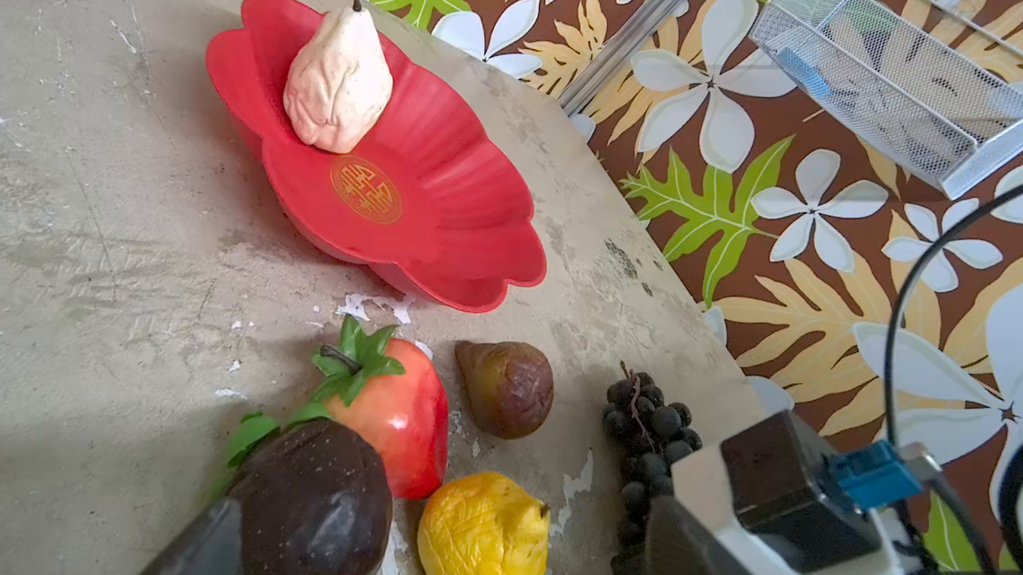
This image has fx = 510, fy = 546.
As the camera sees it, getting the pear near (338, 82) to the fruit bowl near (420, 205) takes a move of 0.047 m to the right, 0.067 m down and 0.079 m forward.
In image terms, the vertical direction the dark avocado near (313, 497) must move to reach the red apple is up.
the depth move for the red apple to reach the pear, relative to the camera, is farther
